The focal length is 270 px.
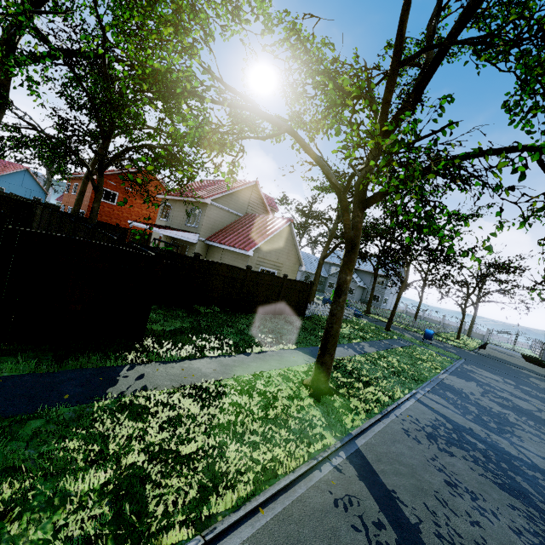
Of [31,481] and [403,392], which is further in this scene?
[403,392]

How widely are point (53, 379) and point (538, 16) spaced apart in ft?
36.3

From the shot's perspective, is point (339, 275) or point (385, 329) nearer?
point (339, 275)

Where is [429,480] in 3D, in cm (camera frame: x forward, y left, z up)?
(530, -306, -405)

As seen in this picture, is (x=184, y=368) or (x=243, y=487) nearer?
(x=243, y=487)

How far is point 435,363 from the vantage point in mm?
16438

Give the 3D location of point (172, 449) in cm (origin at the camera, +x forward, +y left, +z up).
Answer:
(417, 153, -270)

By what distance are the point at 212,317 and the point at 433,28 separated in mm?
11641

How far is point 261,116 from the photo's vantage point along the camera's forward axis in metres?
6.38

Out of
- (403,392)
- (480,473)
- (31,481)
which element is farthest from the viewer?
(403,392)

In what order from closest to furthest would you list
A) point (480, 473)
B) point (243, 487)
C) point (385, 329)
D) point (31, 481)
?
point (31, 481) → point (243, 487) → point (480, 473) → point (385, 329)

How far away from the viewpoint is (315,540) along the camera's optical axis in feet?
11.4

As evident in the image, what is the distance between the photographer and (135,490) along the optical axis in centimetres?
340

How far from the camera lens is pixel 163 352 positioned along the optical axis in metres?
6.88

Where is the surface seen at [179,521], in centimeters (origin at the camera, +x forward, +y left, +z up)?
(324, 111, -296)

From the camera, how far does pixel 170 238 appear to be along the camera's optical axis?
24.4 meters

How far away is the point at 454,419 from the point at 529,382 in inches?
645

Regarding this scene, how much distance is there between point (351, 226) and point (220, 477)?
6.23m

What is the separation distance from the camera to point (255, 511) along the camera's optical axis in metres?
3.66

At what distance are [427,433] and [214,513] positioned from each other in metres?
6.29

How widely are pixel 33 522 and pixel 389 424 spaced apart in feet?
23.7

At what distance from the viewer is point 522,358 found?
36.6 m

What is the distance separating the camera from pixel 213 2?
17.9 meters
